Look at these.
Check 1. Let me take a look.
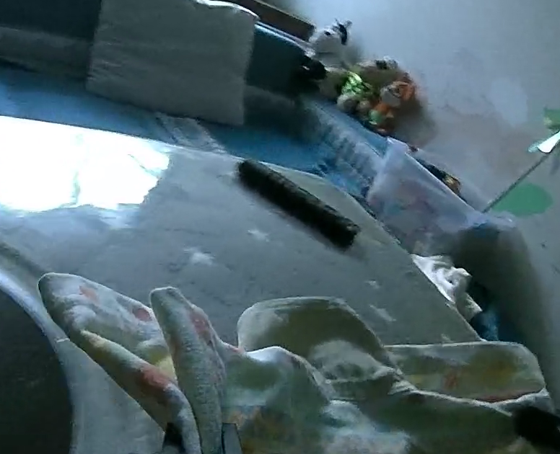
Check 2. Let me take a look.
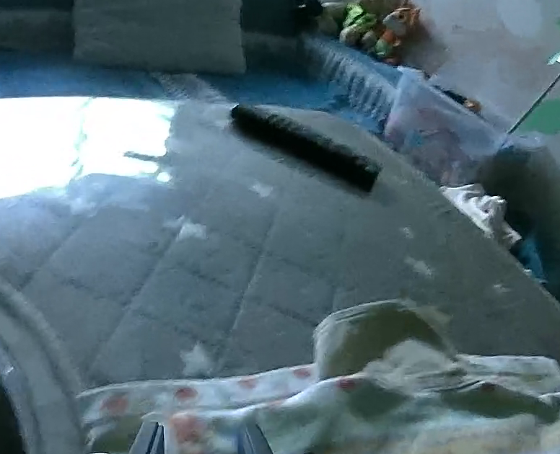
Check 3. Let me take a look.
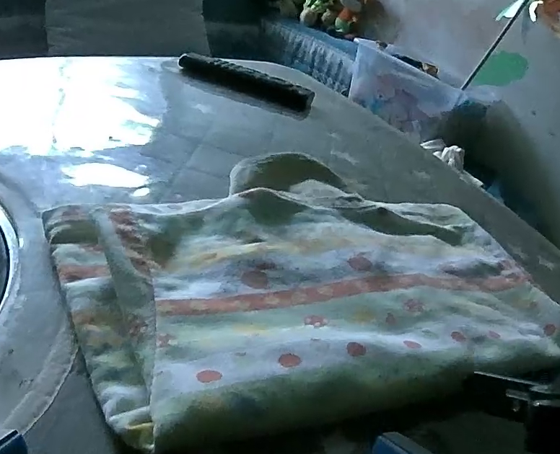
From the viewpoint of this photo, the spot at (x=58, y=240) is 0.27 meters away.
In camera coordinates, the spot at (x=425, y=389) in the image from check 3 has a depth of 0.24 meters.
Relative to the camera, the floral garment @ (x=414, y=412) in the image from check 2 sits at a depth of 0.25 meters.
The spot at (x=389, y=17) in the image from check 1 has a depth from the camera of 2.17 meters.
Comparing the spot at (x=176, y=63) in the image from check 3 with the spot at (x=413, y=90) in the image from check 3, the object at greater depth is the spot at (x=413, y=90) in the image from check 3.
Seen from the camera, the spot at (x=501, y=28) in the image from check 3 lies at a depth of 1.45 meters.
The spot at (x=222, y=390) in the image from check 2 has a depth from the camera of 0.25 meters.
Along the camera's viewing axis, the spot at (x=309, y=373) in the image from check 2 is 0.27 meters out.
